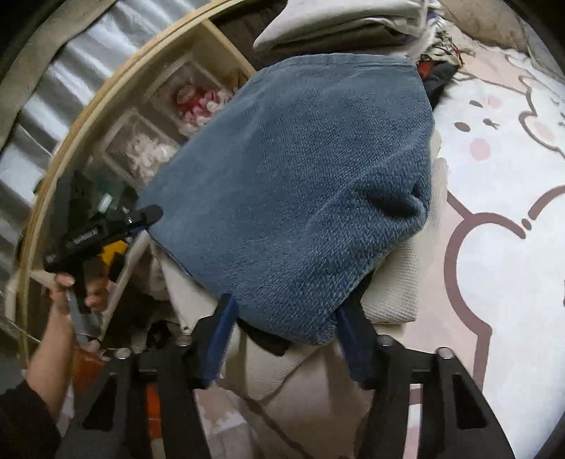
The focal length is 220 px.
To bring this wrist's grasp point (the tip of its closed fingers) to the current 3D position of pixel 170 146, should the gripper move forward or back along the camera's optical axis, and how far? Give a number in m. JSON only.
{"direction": "forward", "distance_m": 0.326}

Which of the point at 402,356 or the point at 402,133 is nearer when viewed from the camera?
the point at 402,356

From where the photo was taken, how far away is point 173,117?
0.44 m

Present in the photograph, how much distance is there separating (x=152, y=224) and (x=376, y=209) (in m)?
0.22

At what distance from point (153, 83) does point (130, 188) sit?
27.4 cm

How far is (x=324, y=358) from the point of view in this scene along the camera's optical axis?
0.434 feet

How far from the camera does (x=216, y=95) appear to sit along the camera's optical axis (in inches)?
17.85

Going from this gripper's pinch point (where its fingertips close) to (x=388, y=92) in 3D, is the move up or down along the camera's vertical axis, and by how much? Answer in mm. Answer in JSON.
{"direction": "up", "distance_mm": 138}

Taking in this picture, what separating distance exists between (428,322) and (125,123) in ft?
2.07

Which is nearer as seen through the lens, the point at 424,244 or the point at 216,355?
the point at 216,355

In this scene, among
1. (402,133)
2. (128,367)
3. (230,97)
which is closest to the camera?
(128,367)

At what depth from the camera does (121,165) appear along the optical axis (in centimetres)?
39.8

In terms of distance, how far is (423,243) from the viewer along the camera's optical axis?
5.35 inches

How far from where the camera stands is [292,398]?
0.13 metres

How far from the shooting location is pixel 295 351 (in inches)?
5.14

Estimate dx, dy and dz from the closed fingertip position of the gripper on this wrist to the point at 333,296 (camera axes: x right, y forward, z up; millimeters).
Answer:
(21, -36, 12)

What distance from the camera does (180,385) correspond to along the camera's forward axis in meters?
0.05

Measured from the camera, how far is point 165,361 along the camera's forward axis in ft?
0.20

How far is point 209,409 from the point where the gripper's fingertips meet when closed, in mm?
164

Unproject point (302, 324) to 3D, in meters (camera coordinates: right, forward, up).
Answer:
(0.009, 0.098, -0.040)

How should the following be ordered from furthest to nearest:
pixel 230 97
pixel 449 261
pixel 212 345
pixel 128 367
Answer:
pixel 230 97, pixel 449 261, pixel 212 345, pixel 128 367

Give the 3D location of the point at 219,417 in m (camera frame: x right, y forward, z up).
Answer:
(-0.065, 0.157, -0.176)

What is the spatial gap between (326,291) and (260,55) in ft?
1.86

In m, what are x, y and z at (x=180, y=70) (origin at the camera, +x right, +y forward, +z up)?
(-0.261, 0.369, 0.428)

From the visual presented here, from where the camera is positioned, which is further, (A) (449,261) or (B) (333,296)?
(A) (449,261)

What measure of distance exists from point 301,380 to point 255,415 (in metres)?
0.06

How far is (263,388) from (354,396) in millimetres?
67
